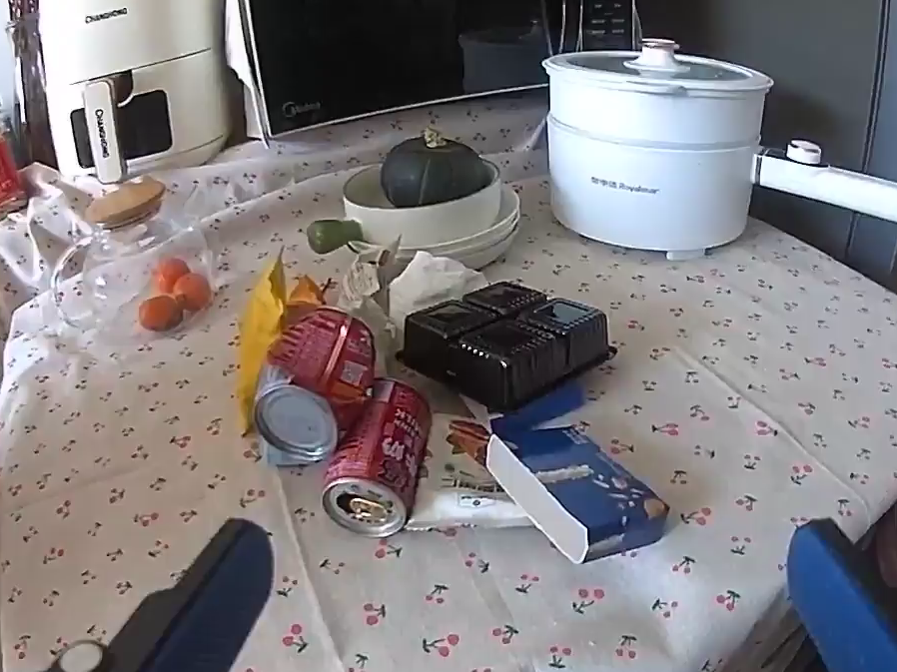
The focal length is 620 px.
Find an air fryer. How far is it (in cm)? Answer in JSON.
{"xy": [136, 56], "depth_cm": 52.0}
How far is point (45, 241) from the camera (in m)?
0.534
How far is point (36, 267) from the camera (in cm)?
53.4
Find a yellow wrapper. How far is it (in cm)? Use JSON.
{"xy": [261, 316], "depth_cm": 35.3}
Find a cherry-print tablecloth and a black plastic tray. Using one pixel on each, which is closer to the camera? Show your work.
Cherry-print tablecloth: pixel (515, 655), depth ≈ 26.6 cm
Black plastic tray: pixel (510, 331), depth ≈ 38.7 cm
Comparison: 26.6 < 38.7
Closer to the camera: cherry-print tablecloth
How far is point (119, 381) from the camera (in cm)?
44.4
